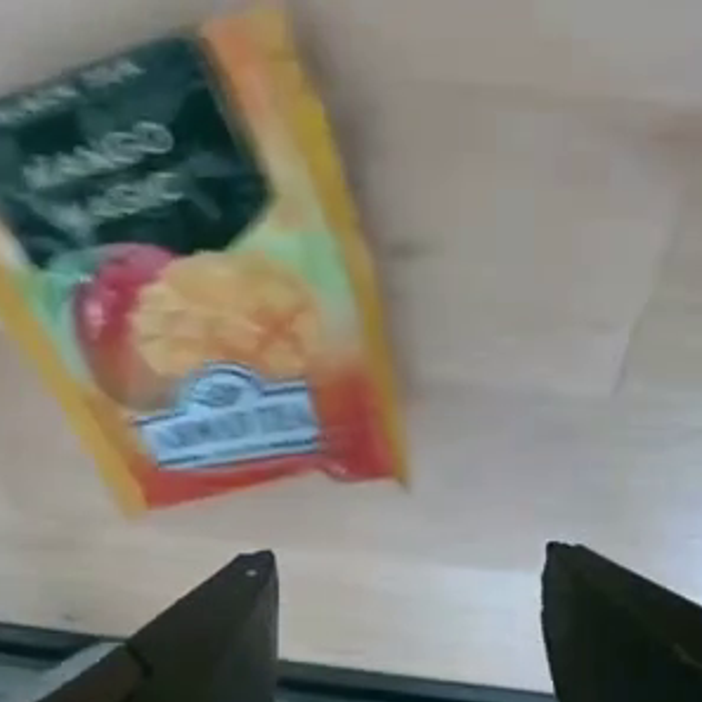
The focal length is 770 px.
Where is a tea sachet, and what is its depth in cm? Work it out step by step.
Pixel: (180, 261)
Edge pixels: (78, 69), (229, 487)
Size in the image = √((229 − 78)² + (487 − 69)²) = 444 px
Physical size ≈ 7.1 cm
Depth = focal length × physical size / size in the image = 770 × 7.1 / 444 = 12.3 cm
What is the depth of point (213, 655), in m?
0.07
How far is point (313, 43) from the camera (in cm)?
9.3
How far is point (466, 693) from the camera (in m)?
0.19
